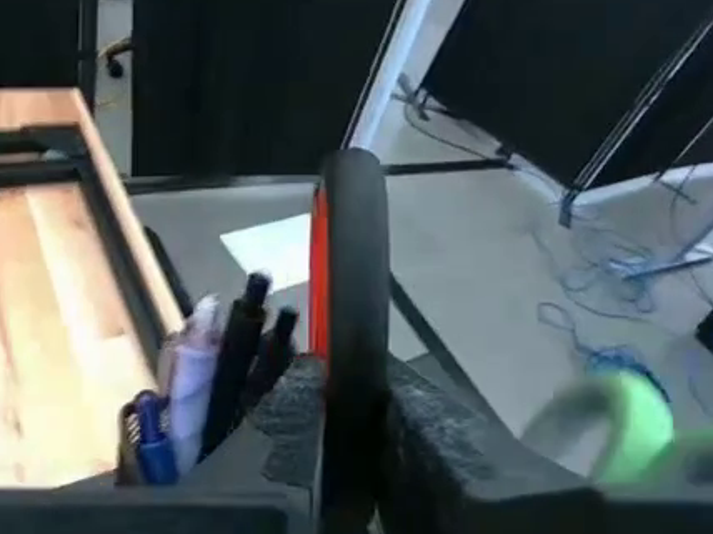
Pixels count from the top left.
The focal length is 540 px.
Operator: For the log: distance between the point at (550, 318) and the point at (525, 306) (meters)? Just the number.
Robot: 0.087
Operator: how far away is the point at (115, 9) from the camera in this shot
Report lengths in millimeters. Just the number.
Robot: 2408
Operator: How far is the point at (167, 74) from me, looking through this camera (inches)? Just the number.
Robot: 54.8
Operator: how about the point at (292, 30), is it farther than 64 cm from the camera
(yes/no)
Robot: Yes.
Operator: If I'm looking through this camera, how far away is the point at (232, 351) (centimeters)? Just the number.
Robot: 13.5
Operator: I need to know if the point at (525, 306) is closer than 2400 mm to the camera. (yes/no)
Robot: Yes.
